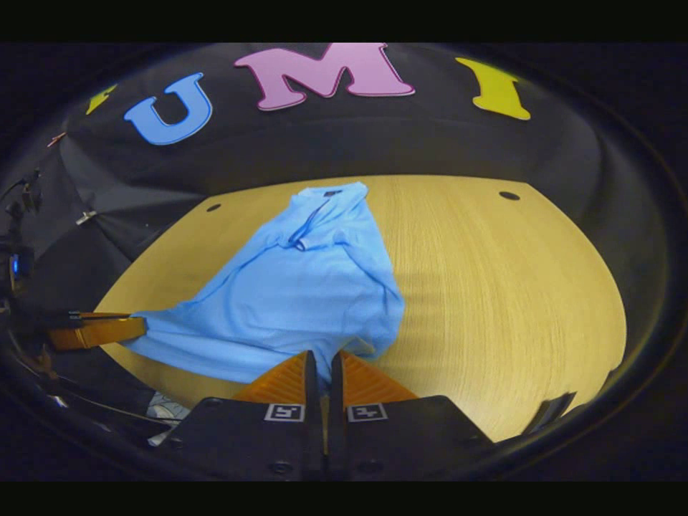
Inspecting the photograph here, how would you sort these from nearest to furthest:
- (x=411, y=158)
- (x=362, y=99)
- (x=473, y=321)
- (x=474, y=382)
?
(x=474, y=382) < (x=473, y=321) < (x=362, y=99) < (x=411, y=158)

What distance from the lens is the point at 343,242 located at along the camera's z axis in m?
0.409

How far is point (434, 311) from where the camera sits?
27.5 centimetres

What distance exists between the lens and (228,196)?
2.466 ft

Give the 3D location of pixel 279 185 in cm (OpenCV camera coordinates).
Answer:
(-21.8, -28.3, 73.0)

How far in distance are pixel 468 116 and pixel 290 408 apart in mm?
697

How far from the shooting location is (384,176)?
0.649m

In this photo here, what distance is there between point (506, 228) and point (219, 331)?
0.561 meters

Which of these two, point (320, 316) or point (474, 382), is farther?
point (320, 316)

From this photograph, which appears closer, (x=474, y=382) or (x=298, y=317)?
(x=474, y=382)

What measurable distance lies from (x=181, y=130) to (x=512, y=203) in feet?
3.115

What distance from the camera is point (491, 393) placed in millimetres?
168

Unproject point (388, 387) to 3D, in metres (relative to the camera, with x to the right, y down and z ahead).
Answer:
(0.023, 0.068, 0.090)

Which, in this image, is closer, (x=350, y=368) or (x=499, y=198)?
(x=350, y=368)

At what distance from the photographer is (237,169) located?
63.5 centimetres

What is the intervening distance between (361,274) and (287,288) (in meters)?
0.116

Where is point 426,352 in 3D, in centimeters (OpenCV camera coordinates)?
(9.6, 12.0, 23.0)

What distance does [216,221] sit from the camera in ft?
1.947

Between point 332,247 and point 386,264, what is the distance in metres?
0.111

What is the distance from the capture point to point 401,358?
0.229 metres

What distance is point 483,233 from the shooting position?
392mm

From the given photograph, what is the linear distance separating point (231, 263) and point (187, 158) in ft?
1.643

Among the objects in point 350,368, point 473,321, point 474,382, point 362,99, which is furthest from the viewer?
point 362,99
